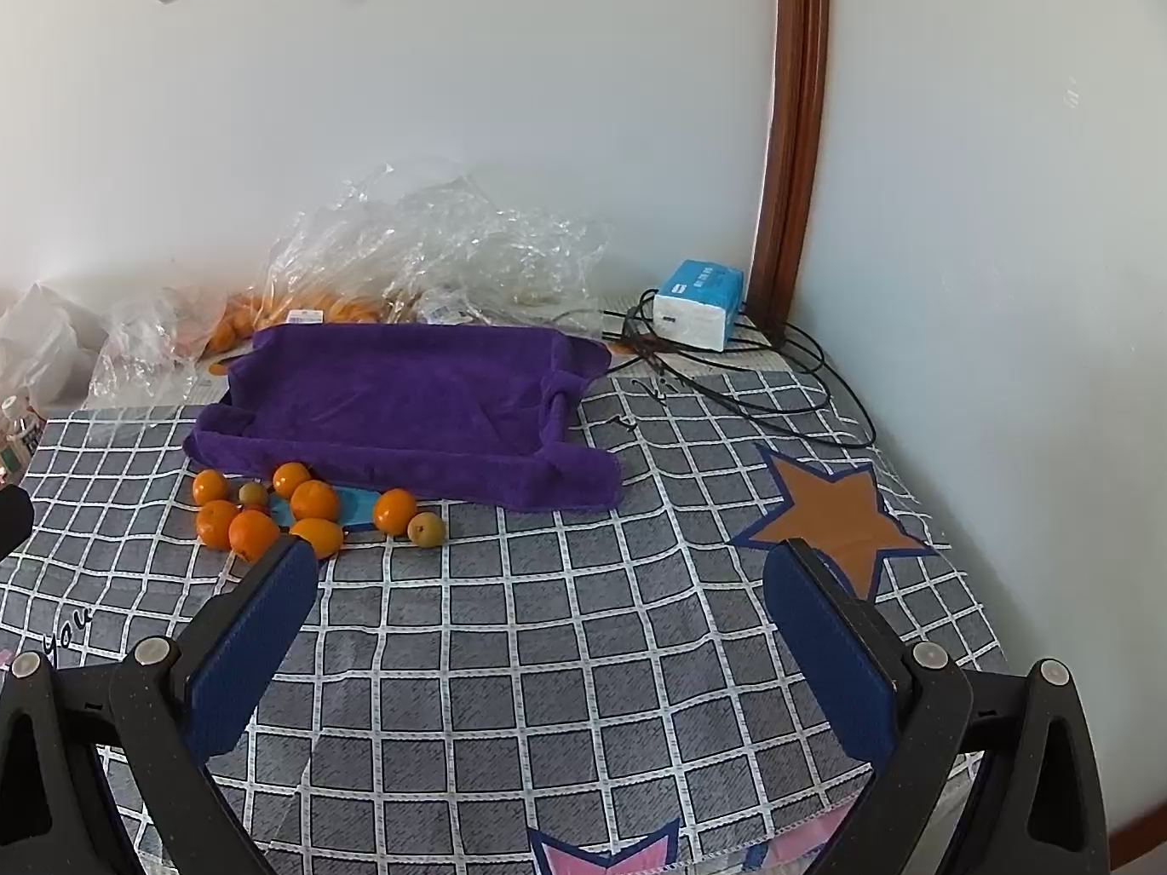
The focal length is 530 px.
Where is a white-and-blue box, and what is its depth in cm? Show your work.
Location: (698, 303)
Endpoints: (658, 291), (737, 314)
Span in pixels = sqrt((737 - 658)**2 + (314 - 291)**2) = 82 px
True span ~ 9.6 cm
Depth = focal length * true span / span in pixels = 530 * 9.6 / 82 = 62.0 cm
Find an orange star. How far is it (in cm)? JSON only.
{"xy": [840, 515], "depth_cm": 37.9}
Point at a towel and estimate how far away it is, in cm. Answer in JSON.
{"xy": [434, 411], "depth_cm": 48.9}
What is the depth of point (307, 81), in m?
0.523
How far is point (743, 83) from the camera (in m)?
0.583
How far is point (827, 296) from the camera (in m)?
0.617
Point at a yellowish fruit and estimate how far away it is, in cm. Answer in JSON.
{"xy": [324, 538], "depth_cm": 34.4}
